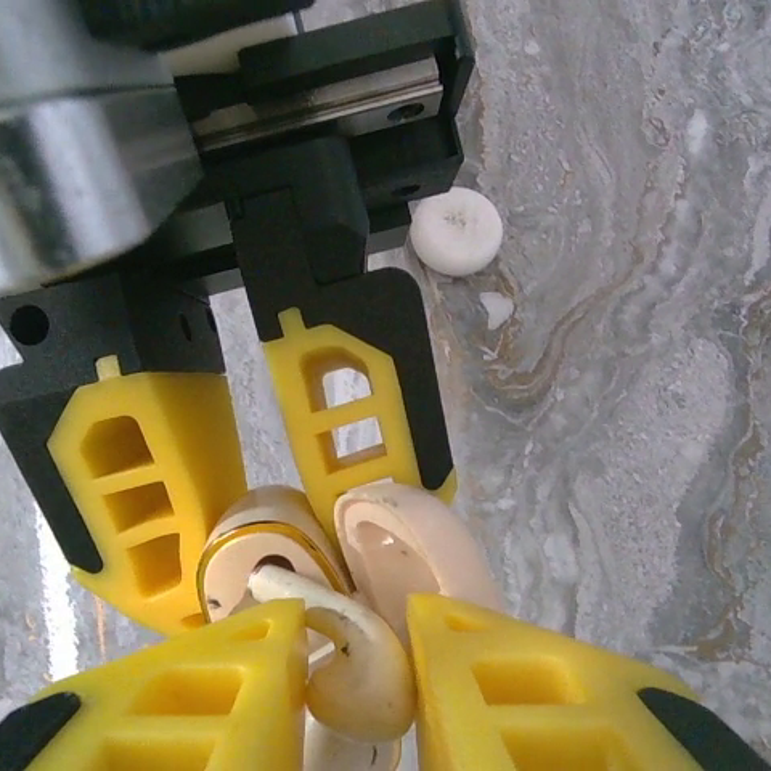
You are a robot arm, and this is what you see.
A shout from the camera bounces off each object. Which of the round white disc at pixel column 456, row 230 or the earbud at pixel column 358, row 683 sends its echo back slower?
The round white disc.
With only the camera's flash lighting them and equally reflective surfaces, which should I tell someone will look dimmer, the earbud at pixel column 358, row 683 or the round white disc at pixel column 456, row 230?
The round white disc.
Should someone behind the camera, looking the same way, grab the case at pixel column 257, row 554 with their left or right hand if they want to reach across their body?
Right.
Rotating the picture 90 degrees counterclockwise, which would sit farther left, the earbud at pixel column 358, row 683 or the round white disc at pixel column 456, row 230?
The round white disc.
